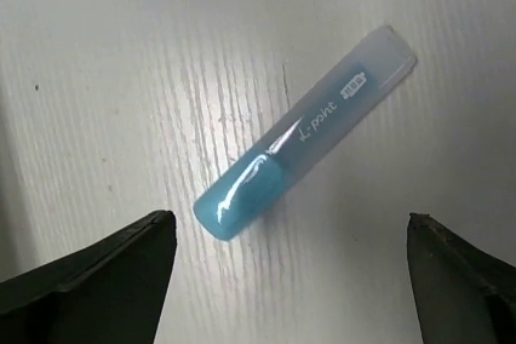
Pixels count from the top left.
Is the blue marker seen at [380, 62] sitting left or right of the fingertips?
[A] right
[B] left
[A] right
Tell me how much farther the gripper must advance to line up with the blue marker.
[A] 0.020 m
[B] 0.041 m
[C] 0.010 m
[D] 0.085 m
[D] 0.085 m
